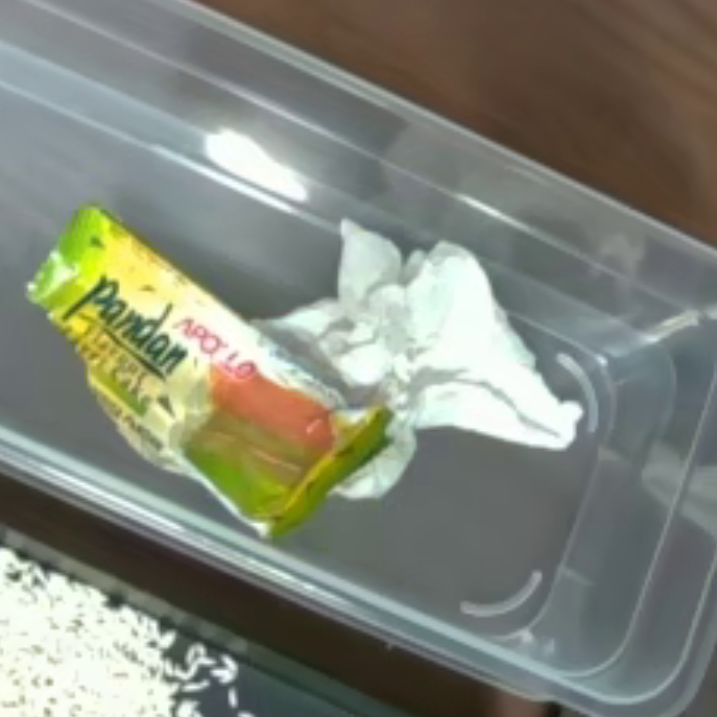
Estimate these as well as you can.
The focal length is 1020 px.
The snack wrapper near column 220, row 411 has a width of 5.6 cm.
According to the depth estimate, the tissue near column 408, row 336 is 33.9 cm from the camera.
